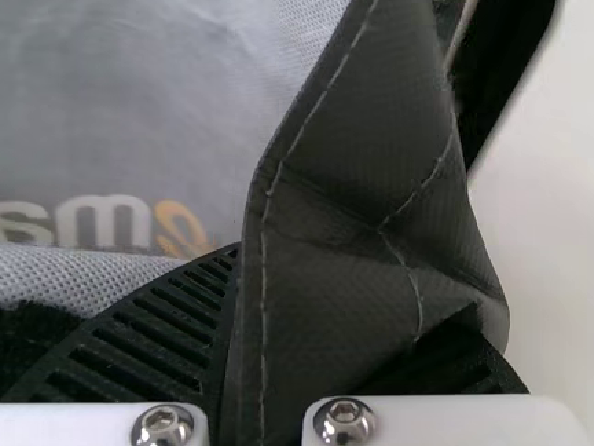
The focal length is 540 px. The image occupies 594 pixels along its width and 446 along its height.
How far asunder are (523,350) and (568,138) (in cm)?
14.5

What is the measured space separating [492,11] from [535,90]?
41mm

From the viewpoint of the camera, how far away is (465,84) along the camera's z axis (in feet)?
0.867

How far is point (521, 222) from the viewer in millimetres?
285

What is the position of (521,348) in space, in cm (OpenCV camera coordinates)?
(13.9, 7.8, 32.7)

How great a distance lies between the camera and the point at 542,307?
0.302 metres

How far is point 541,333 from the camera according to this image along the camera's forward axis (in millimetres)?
312

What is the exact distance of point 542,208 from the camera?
0.272 m

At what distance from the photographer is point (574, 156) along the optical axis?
24.7cm

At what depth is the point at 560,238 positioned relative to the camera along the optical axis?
0.896 ft

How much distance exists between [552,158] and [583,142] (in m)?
0.018

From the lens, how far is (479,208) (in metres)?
0.297

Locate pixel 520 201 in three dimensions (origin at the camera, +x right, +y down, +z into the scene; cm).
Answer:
(11.8, -1.1, 27.9)

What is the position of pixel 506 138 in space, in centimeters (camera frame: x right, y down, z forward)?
(10.6, -4.3, 26.7)

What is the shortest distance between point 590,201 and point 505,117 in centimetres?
5.7

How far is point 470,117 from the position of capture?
0.272 m
